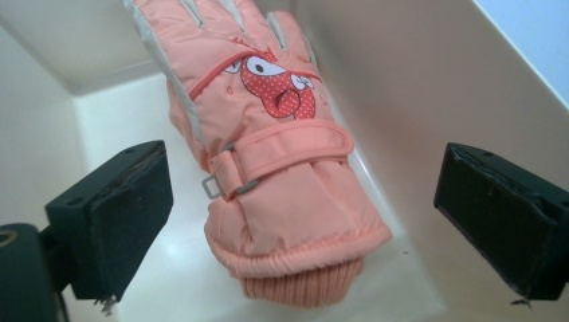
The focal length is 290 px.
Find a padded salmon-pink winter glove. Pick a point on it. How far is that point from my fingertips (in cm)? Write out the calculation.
Where the fingertips would meet: at (310, 166), depth ≈ 11.2 cm
Padded salmon-pink winter glove: at (295, 226), depth ≈ 13.1 cm
Forward = object depth - fingertip depth = 13.1 - 11.2 = 1.9 cm
Right of the fingertips ≈ -0.5 cm
Down from the fingertips ≈ 2.7 cm
Straight-line distance = sqrt(forward^2 + right^2 + down^2) = sqrt(1.9^2 + (-0.5)^2 + 2.7^2) = 3.3 cm
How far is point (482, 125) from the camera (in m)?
0.121
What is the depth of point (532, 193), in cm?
6.3
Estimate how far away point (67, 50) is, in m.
0.225
